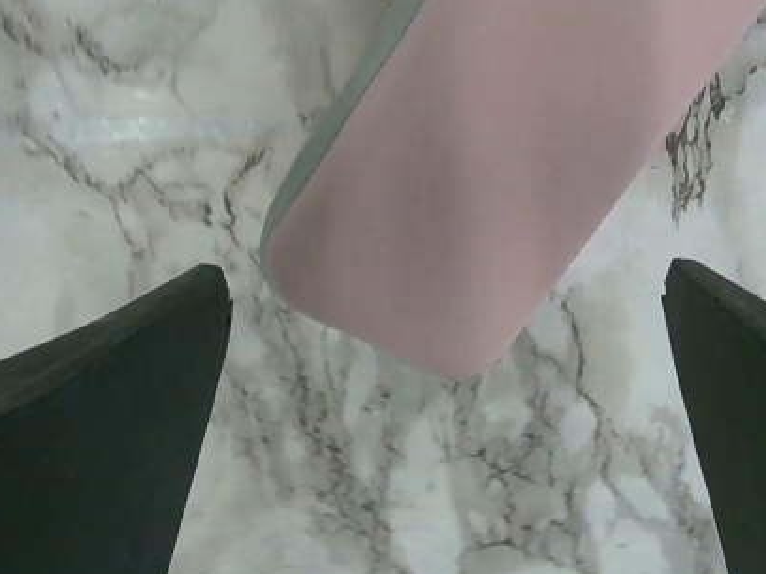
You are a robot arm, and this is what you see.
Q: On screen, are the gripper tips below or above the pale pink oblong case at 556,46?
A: below
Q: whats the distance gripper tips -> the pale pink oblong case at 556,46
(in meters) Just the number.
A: 0.058
